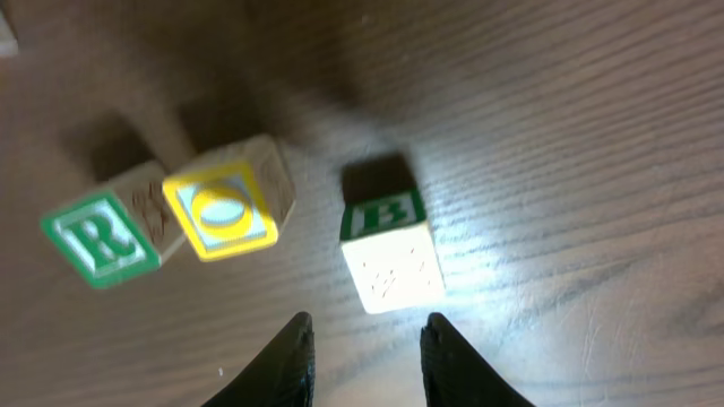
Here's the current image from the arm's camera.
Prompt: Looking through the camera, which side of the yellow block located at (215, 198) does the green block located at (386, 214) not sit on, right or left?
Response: left

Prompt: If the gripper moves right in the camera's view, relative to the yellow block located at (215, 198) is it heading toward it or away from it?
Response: away from it

